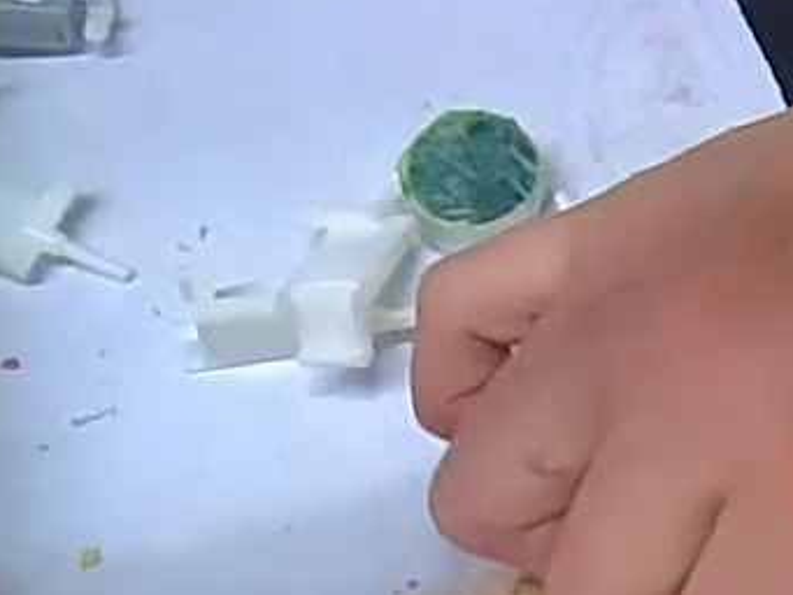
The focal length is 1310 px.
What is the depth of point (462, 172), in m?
0.295
